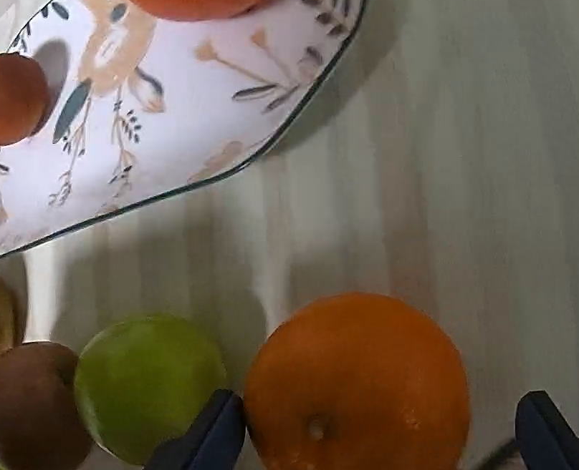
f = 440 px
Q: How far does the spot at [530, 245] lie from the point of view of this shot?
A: about 4.8 in
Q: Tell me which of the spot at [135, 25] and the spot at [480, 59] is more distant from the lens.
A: the spot at [135, 25]
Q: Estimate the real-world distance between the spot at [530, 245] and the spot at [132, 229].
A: about 6.5 in
